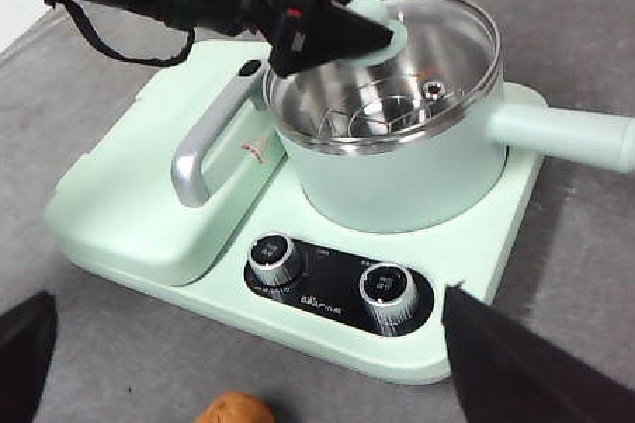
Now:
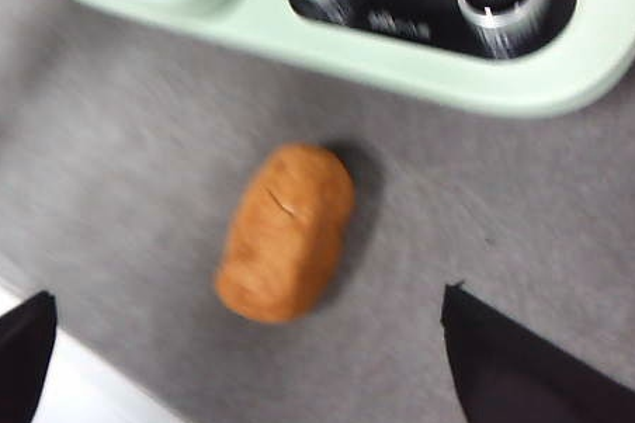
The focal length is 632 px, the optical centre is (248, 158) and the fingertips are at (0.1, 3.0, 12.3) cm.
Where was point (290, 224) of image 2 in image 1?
out of view
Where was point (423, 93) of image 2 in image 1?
[331, 354]
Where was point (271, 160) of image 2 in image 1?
[215, 401]
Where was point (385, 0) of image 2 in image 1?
[312, 286]
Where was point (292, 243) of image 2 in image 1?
out of view
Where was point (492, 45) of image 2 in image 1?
[381, 324]
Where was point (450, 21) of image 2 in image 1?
[354, 306]
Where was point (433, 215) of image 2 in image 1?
out of view
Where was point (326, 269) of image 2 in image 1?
out of view
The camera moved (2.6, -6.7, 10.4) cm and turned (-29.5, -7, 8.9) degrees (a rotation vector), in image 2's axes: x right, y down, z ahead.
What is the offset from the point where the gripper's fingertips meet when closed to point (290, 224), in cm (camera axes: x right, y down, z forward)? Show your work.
In image 1: out of view, so can't triangulate
Estimated depth: about 30.2 cm
Right of the camera = (x - centre x) * depth / focal length = (290 - 248) * 30.2 / 632 = 2.0 cm
Down from the camera = (y - centre y) * depth / focal length = (224 - 158) * 30.2 / 632 = 3.2 cm
From the fingertips = (right, down, depth) - fingertips = (2.0, 3.2, 30.2) - (0.1, 3.0, 12.3) = (1.9, 0.2, 17.9) cm
Between the fingers? no
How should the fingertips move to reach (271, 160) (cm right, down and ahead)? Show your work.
In image 1: (215, 401)
Lens distortion: small
Without the rotation = (215, 401) rotated by (29.5, 7, -8.9) degrees = (304, 61)
Shift in y = 61 - 160 = -99 px
Pixels from centre = 61 - 158 = -97 px
Depth = (focal length * move down - pixels from centre * move ahead) / shift = (632 * (-6.7) - (-97) * 10.4) / (-99) = (-4234.4 - (-1008.8)) / (-99) = -3225.6 / (-99) = 32.6 cm
Right of the camera = (x - centre x) * depth / focal length = (271 - 248) * 32.6 / 632 = 1.2 cm
Down from the camera = (y - centre y) * depth / focal length = (160 - 158) * 32.6 / 632 = 0.1 cm
From the fingertips = (right, down, depth) - fingertips = (1.2, 0.1, 32.6) - (0.1, 3.0, 12.3) = (1.1, -2.9, 20.3) cm
Between the fingers? no
